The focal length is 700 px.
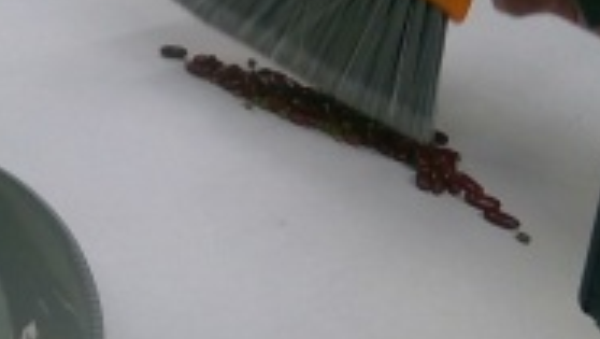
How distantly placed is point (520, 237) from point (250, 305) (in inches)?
5.81

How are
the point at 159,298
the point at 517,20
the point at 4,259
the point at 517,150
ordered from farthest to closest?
the point at 517,20 > the point at 517,150 > the point at 159,298 > the point at 4,259

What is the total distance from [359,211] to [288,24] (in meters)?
0.10

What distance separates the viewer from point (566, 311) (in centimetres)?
30.8

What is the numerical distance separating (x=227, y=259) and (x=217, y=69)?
0.15 metres

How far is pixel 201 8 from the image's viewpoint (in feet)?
1.12

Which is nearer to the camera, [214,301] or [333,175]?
[214,301]

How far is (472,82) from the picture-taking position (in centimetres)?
47.0

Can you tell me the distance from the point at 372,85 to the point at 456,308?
11.1cm

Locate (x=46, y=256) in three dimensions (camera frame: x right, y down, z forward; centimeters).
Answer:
(-8.0, 2.8, 21.1)

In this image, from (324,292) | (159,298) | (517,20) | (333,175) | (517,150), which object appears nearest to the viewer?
(159,298)

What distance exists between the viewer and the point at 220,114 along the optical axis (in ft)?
1.15

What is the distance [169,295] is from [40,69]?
15.5 cm

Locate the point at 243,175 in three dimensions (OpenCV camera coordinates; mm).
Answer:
(-26, 3, 314)

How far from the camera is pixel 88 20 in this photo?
390 millimetres

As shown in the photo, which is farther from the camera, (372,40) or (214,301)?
(372,40)

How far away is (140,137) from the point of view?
314 millimetres

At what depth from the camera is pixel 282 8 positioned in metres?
0.34

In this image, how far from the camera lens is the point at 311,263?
0.28 meters

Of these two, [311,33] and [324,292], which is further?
[311,33]

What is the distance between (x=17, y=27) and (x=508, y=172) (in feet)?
0.89

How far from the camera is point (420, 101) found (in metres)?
0.35

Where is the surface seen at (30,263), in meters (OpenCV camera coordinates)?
(-0.086, 0.030, 0.214)
